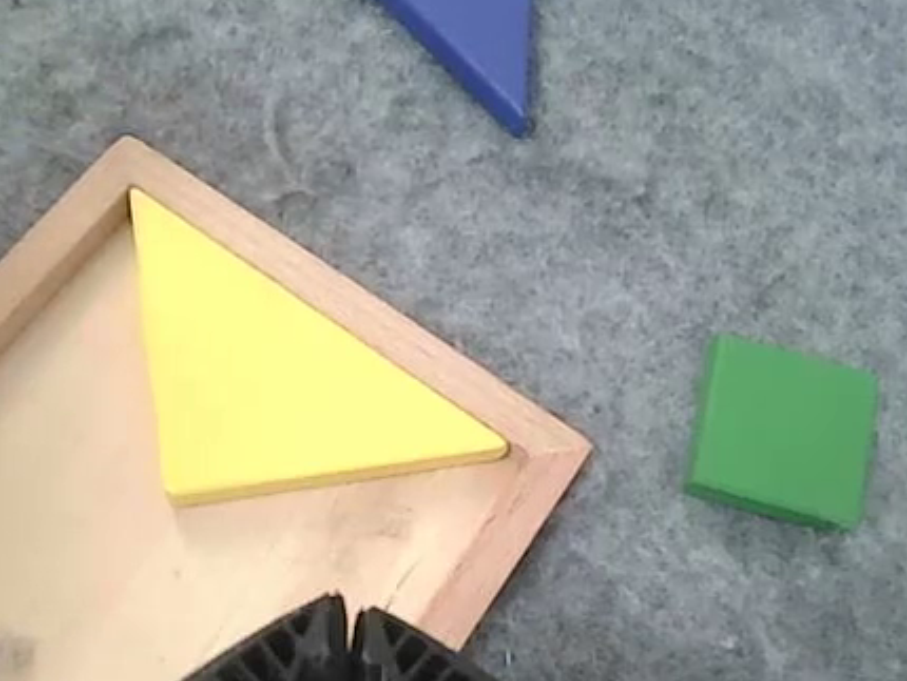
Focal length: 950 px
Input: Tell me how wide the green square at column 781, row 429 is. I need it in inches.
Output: 1.5 inches
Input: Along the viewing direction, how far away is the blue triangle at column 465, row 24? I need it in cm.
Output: 22.5 centimetres
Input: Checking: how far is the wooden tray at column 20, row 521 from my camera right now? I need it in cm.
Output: 18.8 centimetres
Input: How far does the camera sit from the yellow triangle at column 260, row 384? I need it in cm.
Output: 19.3 centimetres
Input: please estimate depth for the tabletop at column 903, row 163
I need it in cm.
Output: 23.5 centimetres
